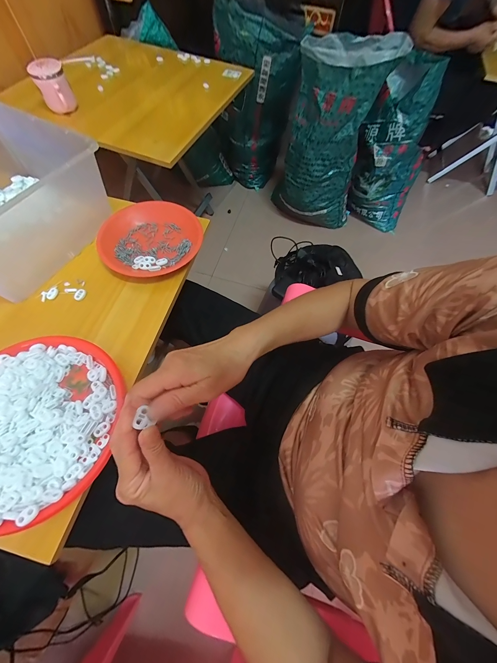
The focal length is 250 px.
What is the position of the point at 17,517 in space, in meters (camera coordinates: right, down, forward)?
(-0.258, 0.208, 0.277)

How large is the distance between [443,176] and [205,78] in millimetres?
1141

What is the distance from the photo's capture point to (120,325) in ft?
1.44

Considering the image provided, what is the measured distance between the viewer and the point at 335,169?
950 millimetres

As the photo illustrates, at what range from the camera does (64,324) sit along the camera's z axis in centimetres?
42.1

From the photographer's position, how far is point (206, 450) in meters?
0.47

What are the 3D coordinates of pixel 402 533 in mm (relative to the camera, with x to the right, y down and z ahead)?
(120, 156, 192)

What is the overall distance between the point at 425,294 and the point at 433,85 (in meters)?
0.95

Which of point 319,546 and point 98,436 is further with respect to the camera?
point 98,436

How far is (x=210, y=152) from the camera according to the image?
3.760 feet

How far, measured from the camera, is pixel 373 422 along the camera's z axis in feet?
0.86

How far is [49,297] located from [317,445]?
49.2 cm

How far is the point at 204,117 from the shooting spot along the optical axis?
0.99 meters

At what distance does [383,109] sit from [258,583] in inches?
50.70

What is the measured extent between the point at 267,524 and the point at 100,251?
1.812 ft

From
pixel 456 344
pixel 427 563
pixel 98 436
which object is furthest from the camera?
pixel 98 436

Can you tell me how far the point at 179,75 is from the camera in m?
0.88

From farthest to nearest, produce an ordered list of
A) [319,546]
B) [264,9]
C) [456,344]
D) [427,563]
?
[264,9]
[319,546]
[456,344]
[427,563]

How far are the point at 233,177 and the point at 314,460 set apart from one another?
1.36 meters

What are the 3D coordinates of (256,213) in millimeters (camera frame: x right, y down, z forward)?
(41, -580, 1221)

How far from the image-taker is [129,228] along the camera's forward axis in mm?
508

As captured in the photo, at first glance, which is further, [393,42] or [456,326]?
[393,42]

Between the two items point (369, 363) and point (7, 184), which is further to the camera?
point (7, 184)
